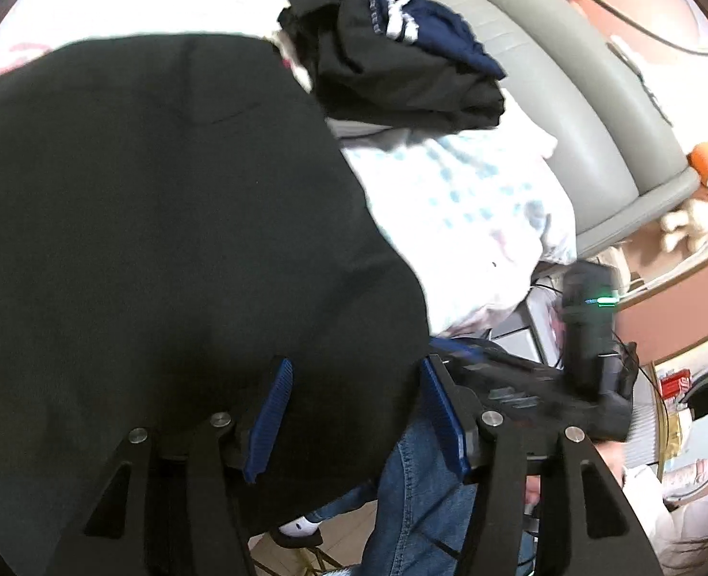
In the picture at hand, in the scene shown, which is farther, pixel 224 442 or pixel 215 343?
pixel 215 343

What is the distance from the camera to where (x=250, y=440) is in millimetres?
69

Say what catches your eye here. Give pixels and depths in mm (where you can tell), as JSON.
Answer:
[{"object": "grey padded headboard", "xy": [576, 112]}, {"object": "large black garment", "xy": [169, 256], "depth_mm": 119}, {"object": "blue-checked blanket", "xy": [456, 208]}]

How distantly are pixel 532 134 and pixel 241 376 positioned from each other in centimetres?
61.8

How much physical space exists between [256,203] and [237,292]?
0.048 m

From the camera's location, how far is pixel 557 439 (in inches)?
2.46

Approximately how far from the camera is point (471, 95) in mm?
279

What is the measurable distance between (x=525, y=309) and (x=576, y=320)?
473 millimetres

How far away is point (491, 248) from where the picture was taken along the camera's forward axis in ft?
1.123

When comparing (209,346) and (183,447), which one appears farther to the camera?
(209,346)

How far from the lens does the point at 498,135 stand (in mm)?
361

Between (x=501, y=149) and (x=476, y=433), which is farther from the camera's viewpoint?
(x=501, y=149)

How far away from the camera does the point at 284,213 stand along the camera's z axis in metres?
0.149

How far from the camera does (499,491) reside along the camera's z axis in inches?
1.84

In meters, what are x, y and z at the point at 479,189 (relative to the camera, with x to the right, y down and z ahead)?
(0.161, -0.127, 0.343)

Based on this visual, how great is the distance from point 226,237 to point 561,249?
1.706 ft

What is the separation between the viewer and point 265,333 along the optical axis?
13.2cm

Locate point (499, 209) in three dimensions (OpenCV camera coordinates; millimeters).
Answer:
(192, -103, 349)
